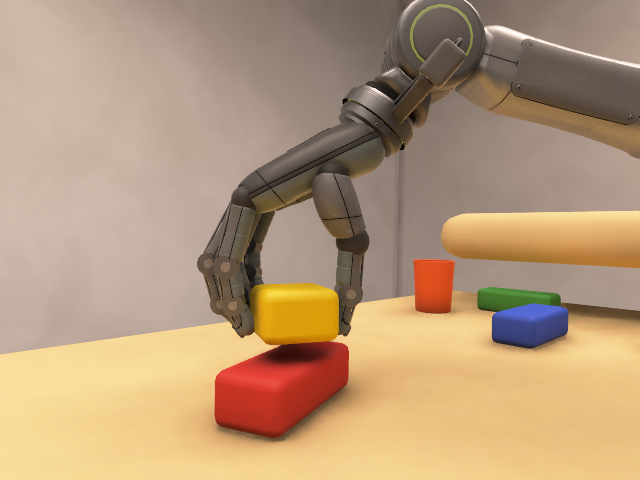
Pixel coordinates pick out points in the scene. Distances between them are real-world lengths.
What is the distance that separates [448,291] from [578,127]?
18.32 inches

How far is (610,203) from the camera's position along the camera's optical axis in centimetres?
230.5

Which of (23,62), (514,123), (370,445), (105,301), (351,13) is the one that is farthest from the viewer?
(351,13)

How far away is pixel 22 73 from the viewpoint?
1.62m

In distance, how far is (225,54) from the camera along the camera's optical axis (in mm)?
2192

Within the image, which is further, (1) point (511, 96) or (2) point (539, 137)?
(2) point (539, 137)

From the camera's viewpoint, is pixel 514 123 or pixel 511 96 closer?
pixel 511 96

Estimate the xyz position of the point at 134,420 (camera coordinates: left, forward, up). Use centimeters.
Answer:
(13.3, 34.0, -12.9)

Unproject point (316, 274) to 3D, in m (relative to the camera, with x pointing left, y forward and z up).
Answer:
(0.019, 2.647, -0.192)

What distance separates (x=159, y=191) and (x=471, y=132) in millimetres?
1824

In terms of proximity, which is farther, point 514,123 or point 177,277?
point 514,123

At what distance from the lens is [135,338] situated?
0.60 meters

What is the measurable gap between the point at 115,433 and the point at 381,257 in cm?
279.7

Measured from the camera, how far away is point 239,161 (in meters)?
2.26

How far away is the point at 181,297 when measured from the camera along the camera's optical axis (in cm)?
206.3

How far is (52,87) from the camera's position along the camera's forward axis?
1.69 meters

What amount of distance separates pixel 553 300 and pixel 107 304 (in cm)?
160.9

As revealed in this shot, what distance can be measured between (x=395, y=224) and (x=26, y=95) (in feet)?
7.17

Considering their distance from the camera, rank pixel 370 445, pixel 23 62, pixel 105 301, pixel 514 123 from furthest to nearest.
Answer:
1. pixel 514 123
2. pixel 105 301
3. pixel 23 62
4. pixel 370 445

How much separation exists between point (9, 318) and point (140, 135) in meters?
0.82

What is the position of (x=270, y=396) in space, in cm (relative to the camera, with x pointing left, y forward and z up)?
(3.2, 30.8, -10.1)

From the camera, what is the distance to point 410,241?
10.212ft

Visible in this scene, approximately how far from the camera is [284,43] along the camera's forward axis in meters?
2.44
